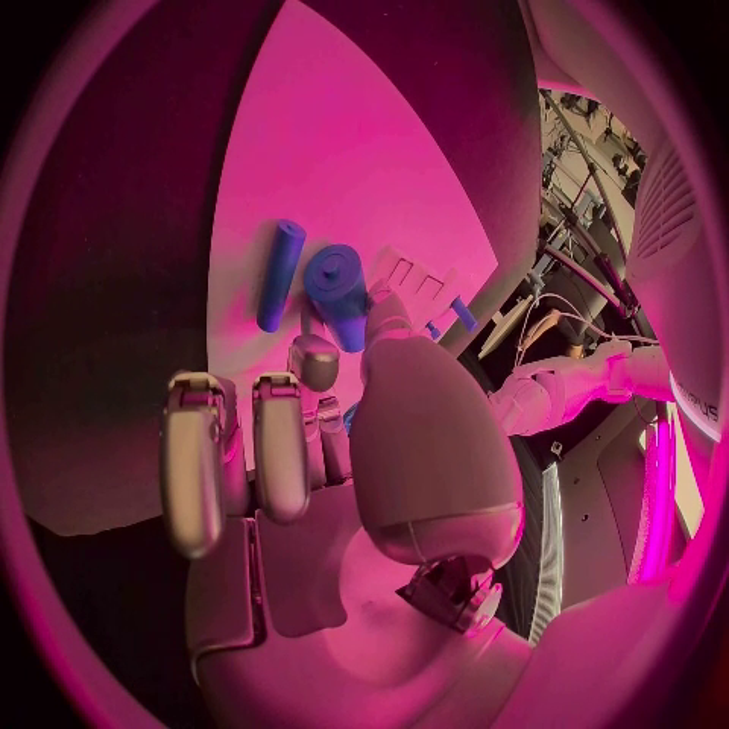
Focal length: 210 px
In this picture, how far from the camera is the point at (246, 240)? It's about 8.3cm away.
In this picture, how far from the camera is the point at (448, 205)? It's about 14.3cm away.
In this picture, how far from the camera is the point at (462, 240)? It's about 18.8cm away.
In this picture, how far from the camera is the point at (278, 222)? It's about 8.2cm away.
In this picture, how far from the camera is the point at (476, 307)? It's about 39.8cm away.
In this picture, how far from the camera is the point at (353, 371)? It's about 24.7cm away.
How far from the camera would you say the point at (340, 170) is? 8.5cm from the camera.
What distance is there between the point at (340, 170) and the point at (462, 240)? About 16.0cm.
